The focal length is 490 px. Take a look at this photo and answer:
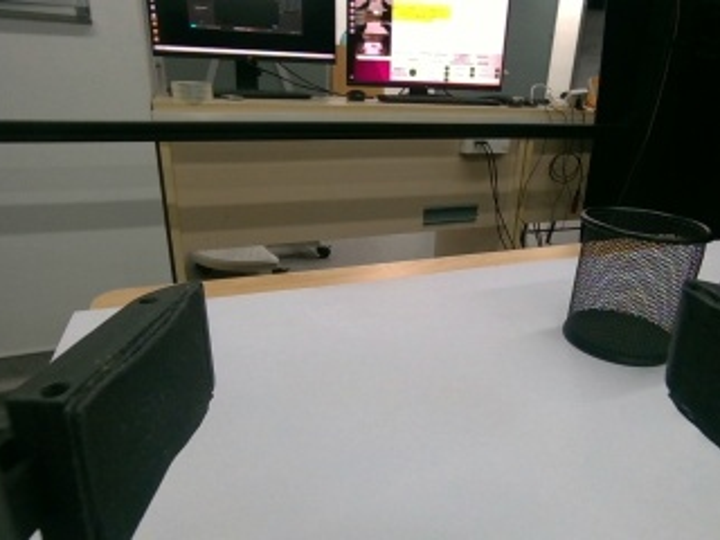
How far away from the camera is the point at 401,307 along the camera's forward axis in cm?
43.2

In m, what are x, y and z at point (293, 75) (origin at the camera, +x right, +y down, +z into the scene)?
(-0.257, -0.762, 1.924)

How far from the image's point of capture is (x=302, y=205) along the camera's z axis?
1.507m

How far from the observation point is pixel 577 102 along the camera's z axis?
174.7 cm

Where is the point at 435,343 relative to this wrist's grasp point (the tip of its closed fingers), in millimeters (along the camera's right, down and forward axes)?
(42, 49, 259)

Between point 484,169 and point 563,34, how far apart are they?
326.4 centimetres

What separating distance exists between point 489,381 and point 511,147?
4.760ft

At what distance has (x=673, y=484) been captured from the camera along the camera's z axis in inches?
9.30

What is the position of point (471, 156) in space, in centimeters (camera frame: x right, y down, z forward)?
(37.2, -37.7, 160.4)

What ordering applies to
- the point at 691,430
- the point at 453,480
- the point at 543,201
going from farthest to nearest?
1. the point at 543,201
2. the point at 691,430
3. the point at 453,480

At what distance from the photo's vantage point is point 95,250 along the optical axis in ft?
4.324

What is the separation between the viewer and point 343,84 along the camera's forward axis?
69.37 inches

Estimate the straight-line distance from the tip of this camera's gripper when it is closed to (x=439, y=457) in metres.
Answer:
0.173

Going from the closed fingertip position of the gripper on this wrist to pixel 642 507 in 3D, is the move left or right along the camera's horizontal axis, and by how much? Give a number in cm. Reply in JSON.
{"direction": "right", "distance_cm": 11.9}

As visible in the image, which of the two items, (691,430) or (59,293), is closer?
(691,430)

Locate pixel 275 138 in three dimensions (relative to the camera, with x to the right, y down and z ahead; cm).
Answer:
(-18.8, -29.6, 111.0)

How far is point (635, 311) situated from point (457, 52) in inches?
65.30

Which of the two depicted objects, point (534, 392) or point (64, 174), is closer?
point (534, 392)

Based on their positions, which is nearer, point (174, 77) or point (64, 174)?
point (64, 174)

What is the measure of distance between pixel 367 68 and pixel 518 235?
2.636ft

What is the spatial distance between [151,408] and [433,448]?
0.217 m

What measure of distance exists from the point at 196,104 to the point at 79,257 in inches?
19.83

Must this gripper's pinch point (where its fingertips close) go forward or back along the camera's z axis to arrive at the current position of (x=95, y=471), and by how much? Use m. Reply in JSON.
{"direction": "back", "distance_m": 0.053}

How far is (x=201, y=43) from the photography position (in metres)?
1.588

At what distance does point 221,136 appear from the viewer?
1062 mm

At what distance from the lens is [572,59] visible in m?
4.185

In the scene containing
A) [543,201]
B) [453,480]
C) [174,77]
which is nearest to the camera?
[453,480]
